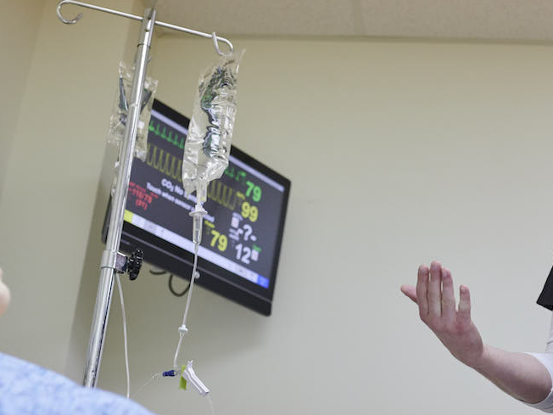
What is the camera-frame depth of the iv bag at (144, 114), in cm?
249.0
